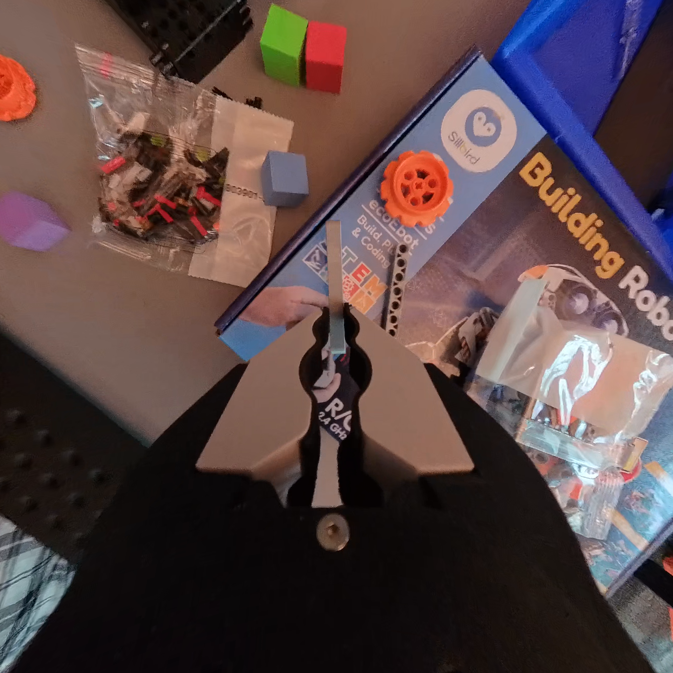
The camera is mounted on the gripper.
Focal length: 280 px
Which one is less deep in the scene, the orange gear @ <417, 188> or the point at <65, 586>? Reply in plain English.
The orange gear @ <417, 188> and the point at <65, 586> differ in depth, and the closer of them is the orange gear @ <417, 188>.
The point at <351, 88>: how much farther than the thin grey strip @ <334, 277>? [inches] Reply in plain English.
The depth of the point at <351, 88> exceeds that of the thin grey strip @ <334, 277> by 2.3 inches.
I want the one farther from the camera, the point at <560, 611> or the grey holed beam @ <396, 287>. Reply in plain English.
Seen from the camera, of the point at <560, 611> and the grey holed beam @ <396, 287> the further one is the grey holed beam @ <396, 287>.
